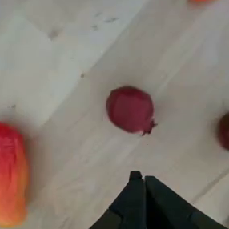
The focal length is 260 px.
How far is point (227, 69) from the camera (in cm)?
26.7
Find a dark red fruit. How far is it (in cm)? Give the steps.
Pixel: (131, 109)
Endpoints: (106, 110), (154, 110)
Span in pixels = 154 - 106 = 48 px
Real span ~ 4.6 cm
Depth = focal length * real span / span in pixels = 260 * 4.6 / 48 = 24.9 cm
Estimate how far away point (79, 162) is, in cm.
30.4
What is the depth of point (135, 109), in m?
0.244
